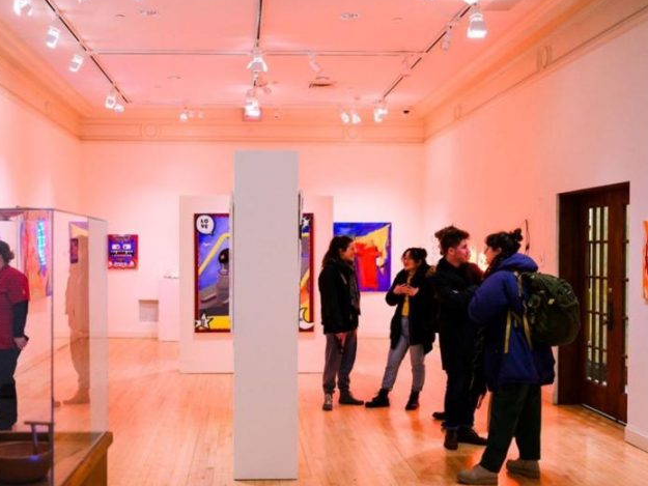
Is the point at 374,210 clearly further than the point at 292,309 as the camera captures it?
Yes

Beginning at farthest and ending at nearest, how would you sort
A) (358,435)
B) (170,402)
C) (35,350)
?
1. (170,402)
2. (358,435)
3. (35,350)

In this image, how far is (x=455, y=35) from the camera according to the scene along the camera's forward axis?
924 centimetres

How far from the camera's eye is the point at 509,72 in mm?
9758

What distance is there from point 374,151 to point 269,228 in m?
9.41

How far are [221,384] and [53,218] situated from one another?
282 inches

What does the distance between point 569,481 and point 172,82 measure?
27.3 ft

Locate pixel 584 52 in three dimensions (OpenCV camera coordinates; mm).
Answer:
(2479, -1825, 7695)

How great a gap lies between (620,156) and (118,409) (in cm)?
529

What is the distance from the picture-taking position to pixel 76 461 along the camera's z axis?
2.39m

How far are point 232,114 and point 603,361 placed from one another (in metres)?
8.52

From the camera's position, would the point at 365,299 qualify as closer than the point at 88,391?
No

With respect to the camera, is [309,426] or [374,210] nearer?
[309,426]

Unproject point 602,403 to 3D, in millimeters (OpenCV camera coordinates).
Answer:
(2679, 1559, 7627)

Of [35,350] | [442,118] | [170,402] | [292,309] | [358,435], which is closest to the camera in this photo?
[35,350]

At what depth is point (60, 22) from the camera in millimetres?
8274

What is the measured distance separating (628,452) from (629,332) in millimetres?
1049

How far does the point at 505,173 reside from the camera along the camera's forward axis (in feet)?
32.2

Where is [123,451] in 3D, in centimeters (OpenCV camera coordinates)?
(-161, 168, 601)

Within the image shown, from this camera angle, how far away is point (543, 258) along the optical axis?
8486 millimetres

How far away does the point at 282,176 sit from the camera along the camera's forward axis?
5.44 m

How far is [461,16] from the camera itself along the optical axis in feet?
27.9

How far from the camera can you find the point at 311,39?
933cm
